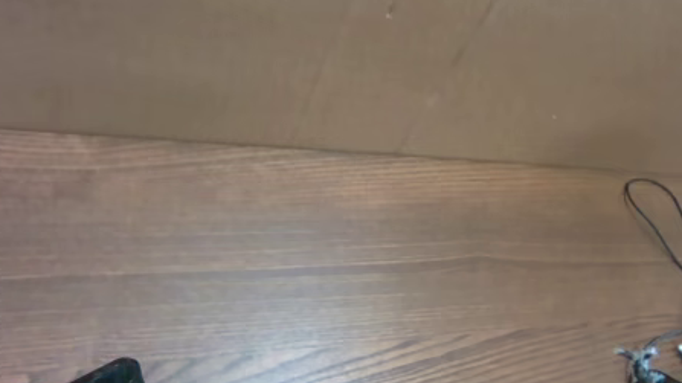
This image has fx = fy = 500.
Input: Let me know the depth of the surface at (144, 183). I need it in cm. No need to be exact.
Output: 57 cm
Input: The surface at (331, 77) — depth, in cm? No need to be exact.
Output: 55 cm
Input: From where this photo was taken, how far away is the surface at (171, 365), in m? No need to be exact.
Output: 0.48 m
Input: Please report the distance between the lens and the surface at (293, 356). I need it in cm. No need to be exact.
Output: 52 cm
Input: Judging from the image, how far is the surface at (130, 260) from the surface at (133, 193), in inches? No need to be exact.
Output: 3 in
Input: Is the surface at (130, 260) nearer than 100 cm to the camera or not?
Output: yes
